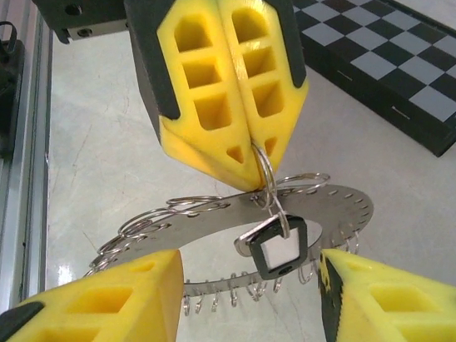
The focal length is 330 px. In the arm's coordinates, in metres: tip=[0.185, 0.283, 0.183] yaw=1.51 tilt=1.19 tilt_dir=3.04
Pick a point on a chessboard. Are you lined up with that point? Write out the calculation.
Chessboard: pixel (399, 52)
Where the gripper would land if it went straight down: below the image
Gap right in the image ≈ 0.197 m
Gap up in the image ≈ 0.316 m
Image right, in the arm's axes = (cos(yaw), sin(yaw)) = (cos(1.51), sin(1.51)) = (0.061, 0.998)
Image up, in the arm's axes = (-sin(yaw), cos(yaw)) = (-0.998, 0.061)
Move = gap right × image right + gap up × image up = 0.197 × (0.061, 0.998) + 0.316 × (-0.998, 0.061) = (-0.303, 0.216) m
Target = tip + move = (0.185, 0.283) + (-0.303, 0.216) = (-0.118, 0.499) m
Length of the move = √((-0.303)² + 0.216²) = 0.372 m
Lined up (within 0.02 m)? 0.372 ≥ 0.02, so no
